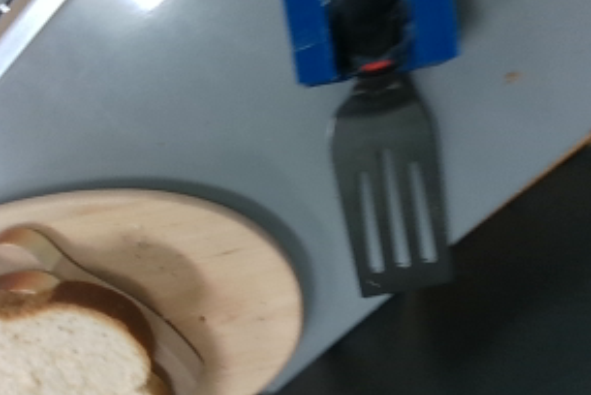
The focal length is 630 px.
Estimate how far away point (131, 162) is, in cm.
25.0
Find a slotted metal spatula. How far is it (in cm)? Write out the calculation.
Pixel: (385, 143)
Edges: (335, 121), (426, 111)
Span in the image = sqrt((426 - 335)^2 + (121 - 111)^2) = 92 px
Actual span: about 3.5 cm
Depth = focal length * actual span / span in the image = 630 * 3.5 / 92 = 24.0 cm
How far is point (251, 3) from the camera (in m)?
0.23
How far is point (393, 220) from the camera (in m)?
0.27
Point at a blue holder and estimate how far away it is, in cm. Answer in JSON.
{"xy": [430, 29], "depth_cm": 18.9}
